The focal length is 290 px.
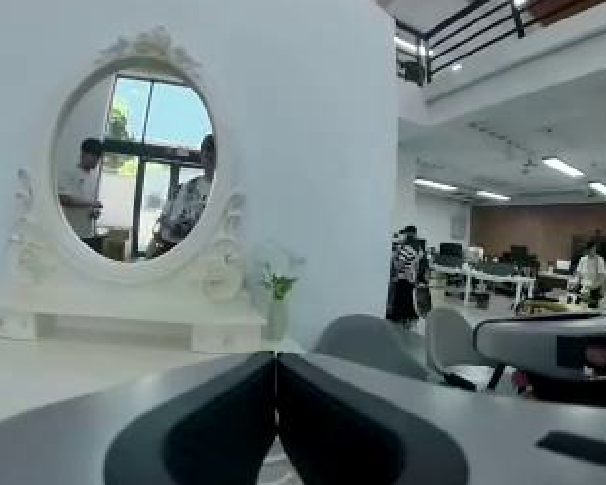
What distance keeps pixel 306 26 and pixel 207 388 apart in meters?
1.17

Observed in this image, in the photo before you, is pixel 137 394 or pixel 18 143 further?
pixel 18 143

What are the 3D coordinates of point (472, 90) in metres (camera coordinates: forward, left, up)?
(2.833, -1.943, 1.655)

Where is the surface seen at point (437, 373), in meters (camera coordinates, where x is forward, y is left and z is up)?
(1.036, -0.504, -0.495)

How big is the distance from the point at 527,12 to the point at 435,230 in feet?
13.59

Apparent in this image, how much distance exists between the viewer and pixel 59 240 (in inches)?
24.37

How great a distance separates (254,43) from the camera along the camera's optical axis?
81.8cm

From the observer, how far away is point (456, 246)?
602.8 centimetres

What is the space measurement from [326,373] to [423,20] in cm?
570.2

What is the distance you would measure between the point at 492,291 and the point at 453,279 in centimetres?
106.1

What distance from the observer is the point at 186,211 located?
792mm

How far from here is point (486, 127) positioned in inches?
140.37

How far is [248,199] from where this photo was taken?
2.804 feet

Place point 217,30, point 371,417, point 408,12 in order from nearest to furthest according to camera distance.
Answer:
point 371,417
point 217,30
point 408,12

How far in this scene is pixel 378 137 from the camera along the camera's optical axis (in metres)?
1.08

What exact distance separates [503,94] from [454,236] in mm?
3931

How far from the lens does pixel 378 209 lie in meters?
1.11

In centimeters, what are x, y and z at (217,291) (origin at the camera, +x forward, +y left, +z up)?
(80.3, 23.8, -14.0)

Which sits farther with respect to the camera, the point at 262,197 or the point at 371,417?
the point at 262,197

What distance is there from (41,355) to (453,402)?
2.525ft

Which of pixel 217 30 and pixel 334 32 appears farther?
pixel 334 32

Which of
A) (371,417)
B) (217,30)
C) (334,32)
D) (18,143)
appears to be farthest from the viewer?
(334,32)

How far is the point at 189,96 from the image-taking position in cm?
75.1
